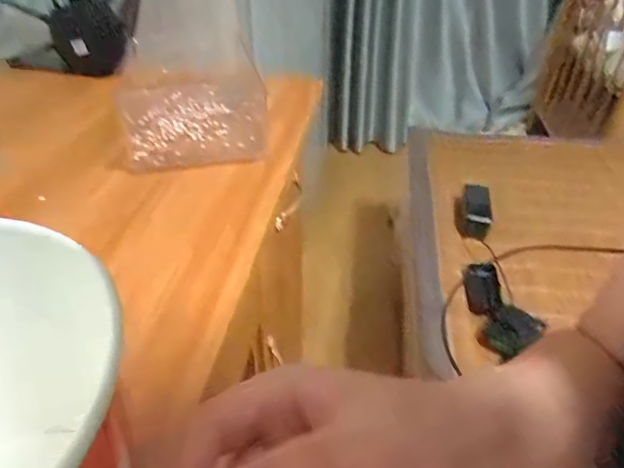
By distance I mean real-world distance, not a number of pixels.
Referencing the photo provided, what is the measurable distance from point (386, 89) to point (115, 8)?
1.543m

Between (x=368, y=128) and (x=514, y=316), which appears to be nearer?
(x=514, y=316)

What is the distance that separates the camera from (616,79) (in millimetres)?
1300

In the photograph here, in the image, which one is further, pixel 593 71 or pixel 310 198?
pixel 310 198

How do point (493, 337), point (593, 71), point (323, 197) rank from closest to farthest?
point (493, 337)
point (593, 71)
point (323, 197)

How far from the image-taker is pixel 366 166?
2.174 meters

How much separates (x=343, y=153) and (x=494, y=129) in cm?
61.3

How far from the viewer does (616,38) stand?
1.337 metres

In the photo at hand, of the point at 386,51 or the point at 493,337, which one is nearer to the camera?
the point at 493,337

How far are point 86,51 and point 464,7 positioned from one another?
4.770 feet

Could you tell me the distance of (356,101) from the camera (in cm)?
198.4

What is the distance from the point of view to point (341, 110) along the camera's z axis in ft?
6.372

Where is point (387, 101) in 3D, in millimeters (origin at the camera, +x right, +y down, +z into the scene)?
(325, -573, 2100)

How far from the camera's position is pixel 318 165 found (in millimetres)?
2027

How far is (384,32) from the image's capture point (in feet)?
6.285

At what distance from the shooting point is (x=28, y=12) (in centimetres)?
75.9

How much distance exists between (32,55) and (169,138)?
433 mm

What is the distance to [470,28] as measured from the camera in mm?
1843

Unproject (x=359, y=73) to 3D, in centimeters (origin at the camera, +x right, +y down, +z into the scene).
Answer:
(18.5, -63.3, 191.2)

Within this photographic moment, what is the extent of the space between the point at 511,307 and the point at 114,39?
77.6cm

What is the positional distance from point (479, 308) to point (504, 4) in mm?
1435

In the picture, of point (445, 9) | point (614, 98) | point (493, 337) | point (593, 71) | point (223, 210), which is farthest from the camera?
point (445, 9)

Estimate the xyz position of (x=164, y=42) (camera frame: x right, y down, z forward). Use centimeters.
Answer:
(-21.9, -28.3, 69.8)
